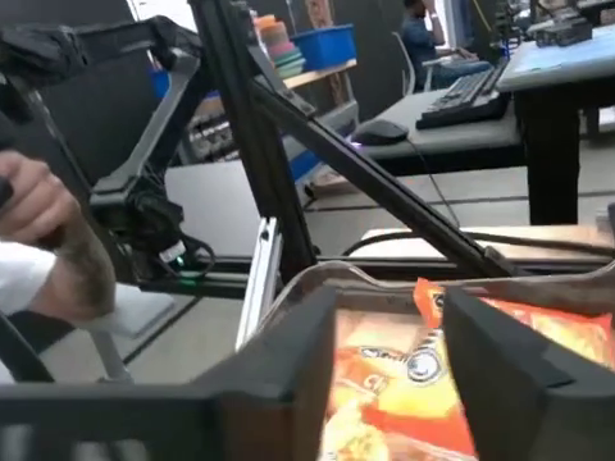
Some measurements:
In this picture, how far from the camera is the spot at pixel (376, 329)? Close to 38.0 centimeters.
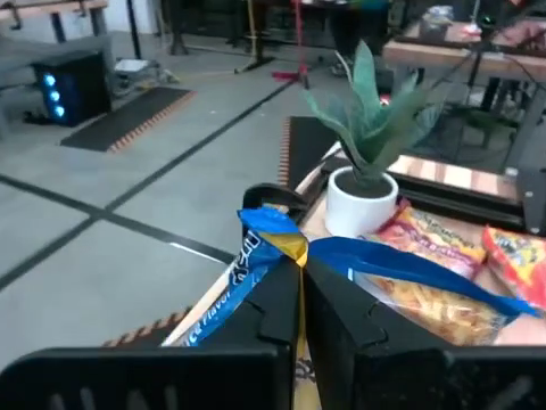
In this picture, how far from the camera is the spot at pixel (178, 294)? Close to 136.9 centimeters.
